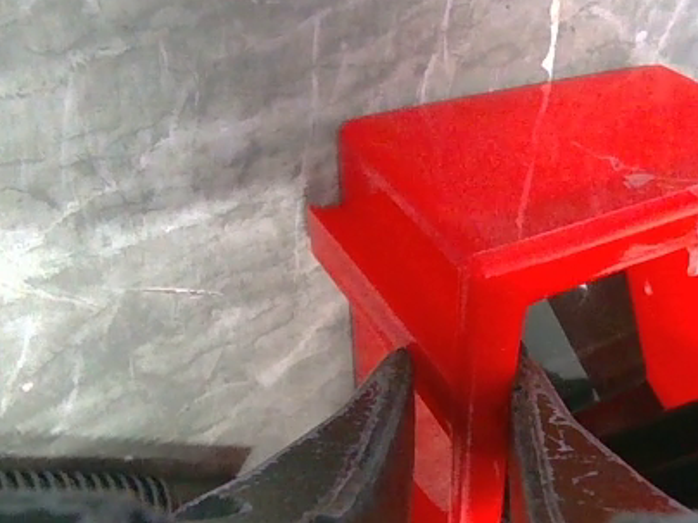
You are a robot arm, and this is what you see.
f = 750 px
farther from viewpoint the spot at pixel (652, 437) vs the spot at pixel (45, 199)	The spot at pixel (652, 437)
depth of the spot at pixel (384, 138)	6.8 inches
the spot at pixel (315, 356) camera distance	8.5 inches
closer to viewer the spot at pixel (175, 190) vs the spot at pixel (52, 28)	The spot at pixel (52, 28)
the spot at pixel (667, 439) camera depth	7.5 inches
